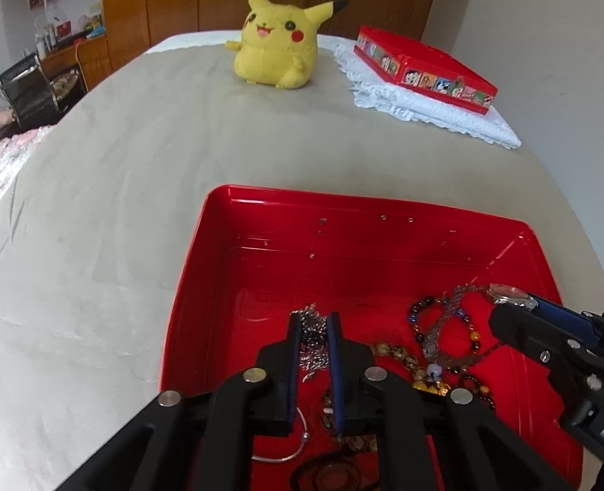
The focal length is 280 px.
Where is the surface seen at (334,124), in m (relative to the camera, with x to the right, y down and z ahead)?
(0.041, -0.157, 0.337)

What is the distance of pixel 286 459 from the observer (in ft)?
0.43

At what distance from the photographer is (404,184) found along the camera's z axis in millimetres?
284

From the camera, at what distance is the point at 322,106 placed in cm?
36.6

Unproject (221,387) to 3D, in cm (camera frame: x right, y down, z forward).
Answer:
(-2.4, 4.2, 7.3)

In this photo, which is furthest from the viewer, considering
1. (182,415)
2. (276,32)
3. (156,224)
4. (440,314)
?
(276,32)

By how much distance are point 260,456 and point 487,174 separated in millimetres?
423

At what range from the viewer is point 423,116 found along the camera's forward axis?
37.8 centimetres

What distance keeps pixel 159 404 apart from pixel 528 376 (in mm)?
250

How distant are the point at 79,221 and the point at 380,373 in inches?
11.38

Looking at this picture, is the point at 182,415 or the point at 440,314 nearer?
the point at 182,415

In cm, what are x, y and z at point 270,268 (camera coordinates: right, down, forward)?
(-2.4, 1.7, 20.9)

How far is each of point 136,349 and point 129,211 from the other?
0.13 m

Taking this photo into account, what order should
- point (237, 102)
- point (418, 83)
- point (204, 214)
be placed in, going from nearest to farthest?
point (204, 214)
point (237, 102)
point (418, 83)

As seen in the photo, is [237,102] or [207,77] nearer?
[237,102]

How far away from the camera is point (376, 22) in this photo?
172.3 cm

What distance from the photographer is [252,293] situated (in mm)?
197

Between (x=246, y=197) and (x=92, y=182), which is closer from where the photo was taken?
(x=246, y=197)

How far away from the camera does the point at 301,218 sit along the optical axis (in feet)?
0.61

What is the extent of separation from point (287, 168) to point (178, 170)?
115 mm

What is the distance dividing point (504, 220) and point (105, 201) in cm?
36.3

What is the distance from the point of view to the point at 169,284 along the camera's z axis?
0.627ft

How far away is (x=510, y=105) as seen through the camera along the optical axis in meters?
0.97
